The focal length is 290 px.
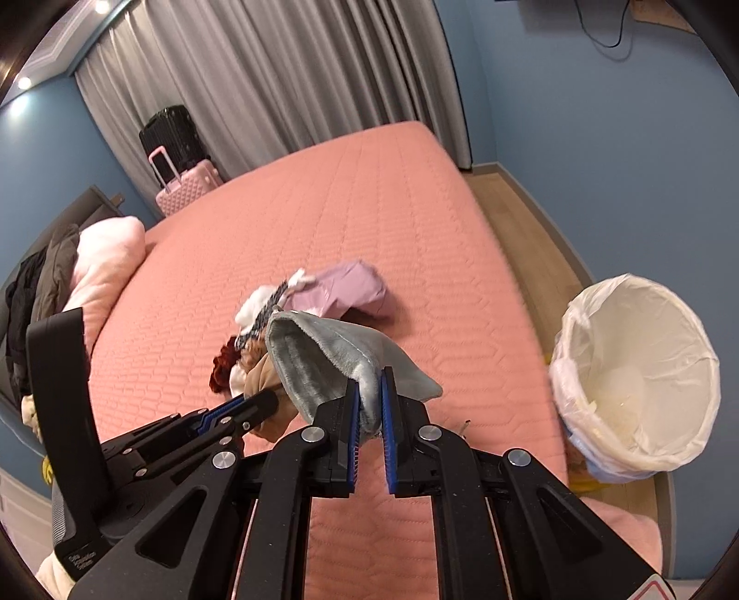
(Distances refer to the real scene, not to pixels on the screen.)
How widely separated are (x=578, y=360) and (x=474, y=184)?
142.5 cm

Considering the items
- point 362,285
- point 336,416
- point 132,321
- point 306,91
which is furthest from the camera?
point 306,91

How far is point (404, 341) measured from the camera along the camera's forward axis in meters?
0.32

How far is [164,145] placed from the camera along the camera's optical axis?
48.16 inches

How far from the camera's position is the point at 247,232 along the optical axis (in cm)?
67.5

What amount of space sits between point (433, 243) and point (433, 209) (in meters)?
0.10

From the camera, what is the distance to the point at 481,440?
0.23 m

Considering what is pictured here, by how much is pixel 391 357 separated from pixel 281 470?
9.1 centimetres

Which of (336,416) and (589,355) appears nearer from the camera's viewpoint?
(336,416)

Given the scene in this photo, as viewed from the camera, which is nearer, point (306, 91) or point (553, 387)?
point (553, 387)

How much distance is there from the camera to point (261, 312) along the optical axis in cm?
33.9

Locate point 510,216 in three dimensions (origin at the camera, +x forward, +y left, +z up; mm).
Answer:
(1217, -678, 452)

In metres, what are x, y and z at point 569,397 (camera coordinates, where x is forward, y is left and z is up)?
(0.208, -0.183, -0.080)

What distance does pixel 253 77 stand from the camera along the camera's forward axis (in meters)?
1.13

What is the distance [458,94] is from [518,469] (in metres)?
1.76

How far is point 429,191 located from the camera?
53.5 cm

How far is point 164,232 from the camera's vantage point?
3.735 ft

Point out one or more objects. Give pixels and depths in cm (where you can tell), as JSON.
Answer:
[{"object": "pink suitcase", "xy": [184, 187], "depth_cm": 139.5}, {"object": "white liner", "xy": [647, 373]}, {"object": "grey drawstring pouch", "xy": [323, 353]}, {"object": "pink pillow", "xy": [103, 263]}]
